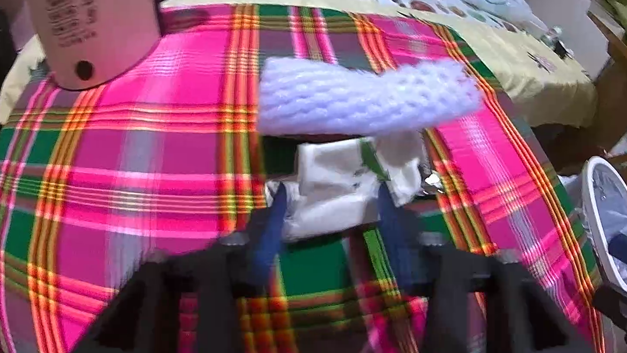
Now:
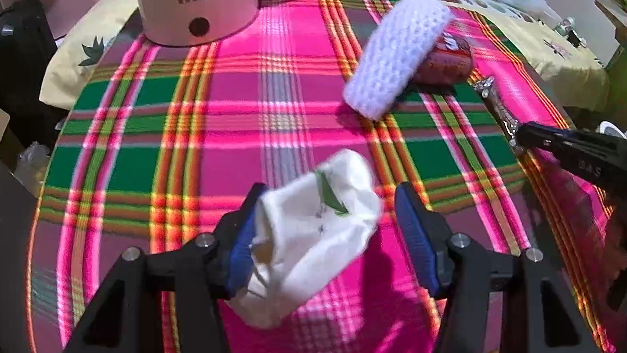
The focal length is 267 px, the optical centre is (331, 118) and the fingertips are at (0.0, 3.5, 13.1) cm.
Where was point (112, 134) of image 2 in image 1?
[10, 192]
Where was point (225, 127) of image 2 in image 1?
[81, 200]
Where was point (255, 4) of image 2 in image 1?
[154, 32]
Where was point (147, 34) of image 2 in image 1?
[52, 73]
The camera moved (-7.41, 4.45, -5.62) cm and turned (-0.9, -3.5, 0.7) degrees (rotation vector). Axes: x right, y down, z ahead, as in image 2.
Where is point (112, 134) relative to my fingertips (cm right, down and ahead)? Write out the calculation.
Same point in image 1: (10, 192)
Lens distortion: too large to triangulate
Depth by eye ≈ 14.3 cm
Right of the camera ≈ -15.6 cm
Down from the camera ≈ 1.2 cm
From the fingertips = (right, down, depth) − fingertips = (-15.6, 1.2, 14.3) − (0.0, 3.5, 13.1) = (-15.6, -2.3, 1.2) cm
Between the fingers? no
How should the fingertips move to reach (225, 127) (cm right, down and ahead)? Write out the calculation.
Same point in image 1: (81, 200)
Lens distortion: too large to triangulate
Depth by eye ≈ 16.8 cm
Right of the camera ≈ -7.1 cm
Down from the camera ≈ 0.6 cm
From the fingertips = (right, down, depth) − fingertips = (-7.1, 0.6, 16.8) − (0.0, 3.5, 13.1) = (-7.1, -2.9, 3.7) cm
Between the fingers? no
